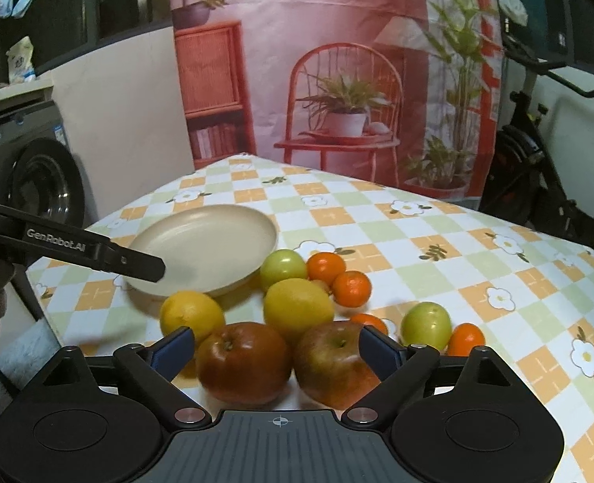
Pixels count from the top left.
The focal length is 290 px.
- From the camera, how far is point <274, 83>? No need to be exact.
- 83 cm
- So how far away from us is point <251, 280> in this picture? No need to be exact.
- 32 cm
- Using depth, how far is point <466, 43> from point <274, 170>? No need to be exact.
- 97 cm
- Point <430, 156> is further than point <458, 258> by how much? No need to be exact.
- 72 cm
